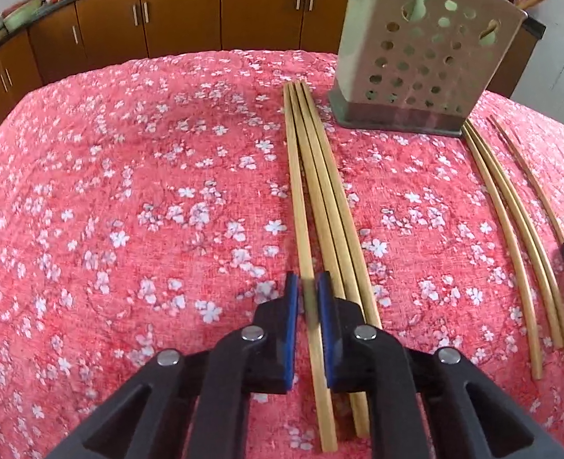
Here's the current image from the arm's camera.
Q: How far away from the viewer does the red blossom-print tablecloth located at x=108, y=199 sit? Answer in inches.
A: 6.0 inches
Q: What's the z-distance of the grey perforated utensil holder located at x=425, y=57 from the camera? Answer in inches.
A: 5.6 inches
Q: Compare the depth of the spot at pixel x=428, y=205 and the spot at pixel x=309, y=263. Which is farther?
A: the spot at pixel x=428, y=205
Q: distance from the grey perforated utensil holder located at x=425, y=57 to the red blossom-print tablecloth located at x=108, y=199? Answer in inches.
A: 9.3 inches
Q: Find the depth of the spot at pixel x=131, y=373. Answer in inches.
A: 4.0 inches
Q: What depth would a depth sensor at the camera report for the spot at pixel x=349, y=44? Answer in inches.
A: 6.3 inches
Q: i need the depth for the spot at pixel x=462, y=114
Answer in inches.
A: 7.4 inches
